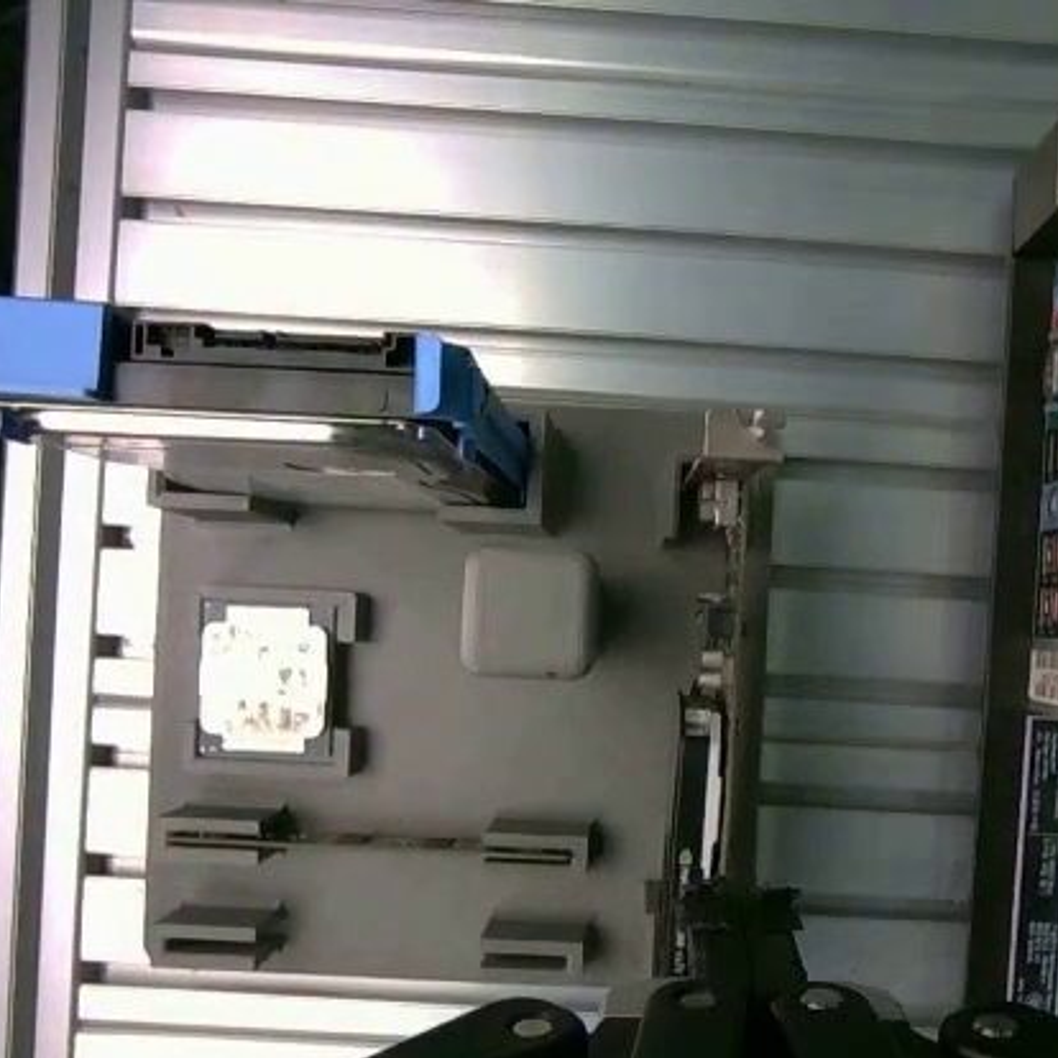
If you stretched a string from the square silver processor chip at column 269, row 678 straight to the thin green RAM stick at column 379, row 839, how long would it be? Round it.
7 centimeters
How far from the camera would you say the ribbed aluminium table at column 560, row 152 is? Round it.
37 centimeters
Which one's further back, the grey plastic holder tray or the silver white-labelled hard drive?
the grey plastic holder tray
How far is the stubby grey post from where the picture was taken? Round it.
22 centimeters
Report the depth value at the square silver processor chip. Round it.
34 centimeters
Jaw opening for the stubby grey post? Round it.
3 centimeters
